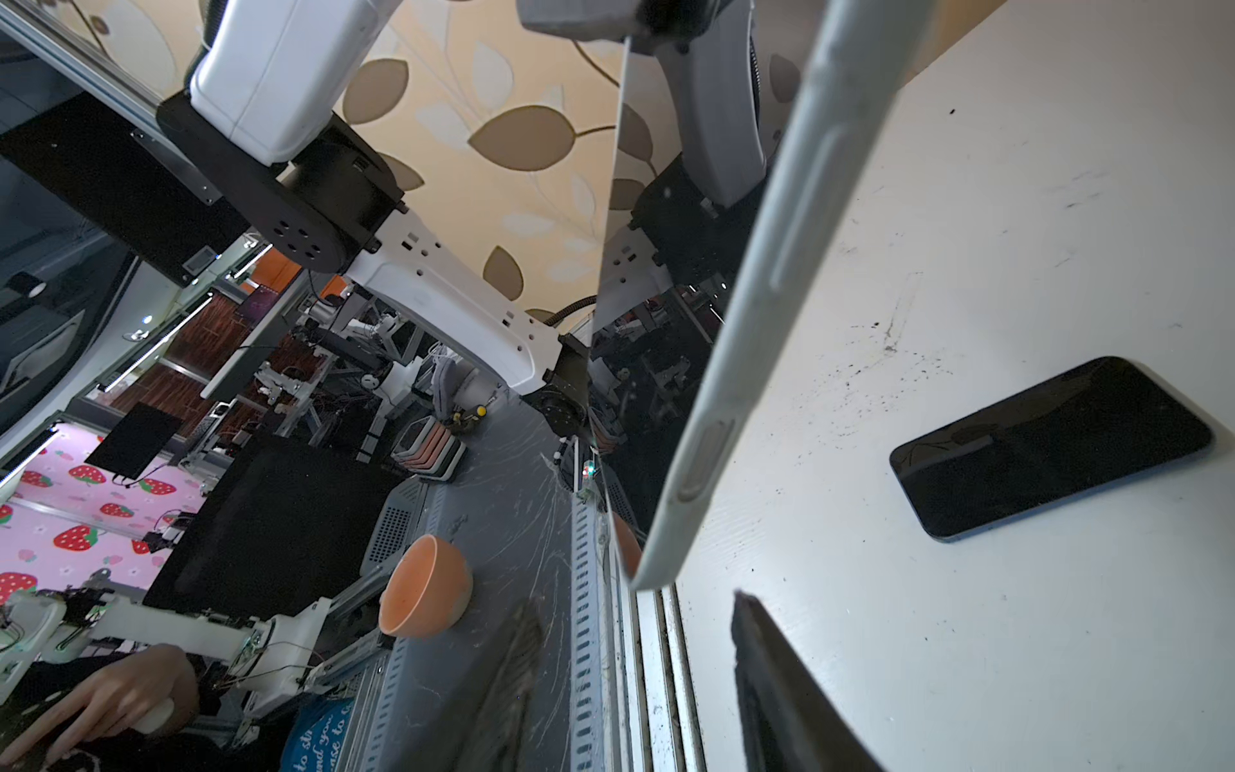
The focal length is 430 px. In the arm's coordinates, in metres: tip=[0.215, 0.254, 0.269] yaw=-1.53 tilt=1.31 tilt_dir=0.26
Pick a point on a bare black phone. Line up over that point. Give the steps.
Bare black phone: pixel (1049, 448)
Spot straight below the gripper: (920, 750)
Error right in the image: about 0.131 m
Error up in the image: about 0.131 m
Image right, in the arm's axes = (cos(yaw), sin(yaw)) = (cos(-1.53), sin(-1.53)) = (0.041, -0.999)
Image up, in the arm's axes = (-sin(yaw), cos(yaw)) = (0.999, 0.041)
Move = error right * image right + error up * image up = 0.131 * (0.041, -0.999) + 0.131 * (0.999, 0.041) = (0.136, -0.125) m
Target = tip + move = (0.215, 0.254) + (0.136, -0.125) = (0.351, 0.129) m
Distance to move = sqrt(0.136^2 + (-0.125)^2) = 0.185 m
Lined up before moving (within 0.02 m)? 0.185 >= 0.02, so no
